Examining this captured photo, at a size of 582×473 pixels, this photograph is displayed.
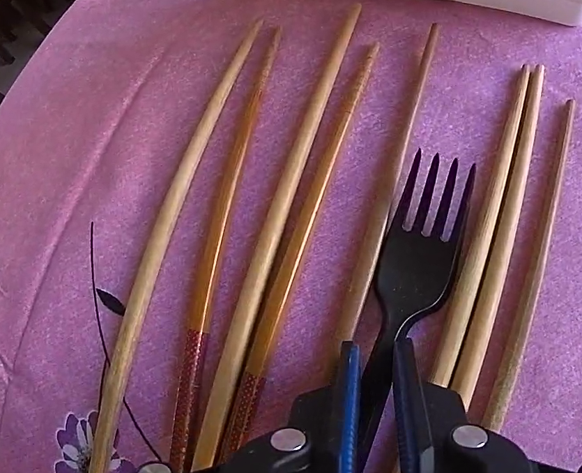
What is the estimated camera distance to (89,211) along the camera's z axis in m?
0.19

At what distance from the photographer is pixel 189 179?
0.565ft

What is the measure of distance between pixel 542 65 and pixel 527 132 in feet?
0.12

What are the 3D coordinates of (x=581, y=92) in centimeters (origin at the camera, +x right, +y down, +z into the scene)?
(11.6, -6.1, 13.9)

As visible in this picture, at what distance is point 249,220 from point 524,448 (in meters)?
0.12

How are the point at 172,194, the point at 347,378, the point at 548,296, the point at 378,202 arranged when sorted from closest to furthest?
the point at 347,378 → the point at 548,296 → the point at 378,202 → the point at 172,194

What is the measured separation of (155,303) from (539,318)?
5.41 inches

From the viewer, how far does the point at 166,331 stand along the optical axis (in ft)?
0.51

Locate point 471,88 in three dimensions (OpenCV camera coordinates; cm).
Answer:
(7.0, -6.0, 15.3)

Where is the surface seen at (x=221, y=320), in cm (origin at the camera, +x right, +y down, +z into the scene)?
(-2.5, 2.9, 14.9)

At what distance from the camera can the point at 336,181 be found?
15.5 centimetres

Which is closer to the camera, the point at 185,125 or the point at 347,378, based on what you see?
the point at 347,378

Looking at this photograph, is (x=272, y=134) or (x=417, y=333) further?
(x=272, y=134)

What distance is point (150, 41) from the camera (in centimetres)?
22.1

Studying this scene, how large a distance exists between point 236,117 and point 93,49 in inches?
5.58

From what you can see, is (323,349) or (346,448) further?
(323,349)

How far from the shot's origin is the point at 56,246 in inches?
7.36

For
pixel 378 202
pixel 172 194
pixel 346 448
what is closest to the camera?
pixel 346 448

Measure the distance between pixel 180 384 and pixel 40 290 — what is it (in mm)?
95

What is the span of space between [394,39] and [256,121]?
0.231ft

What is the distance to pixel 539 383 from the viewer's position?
111 mm

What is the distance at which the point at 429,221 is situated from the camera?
0.461 feet

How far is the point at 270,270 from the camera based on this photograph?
5.83 inches
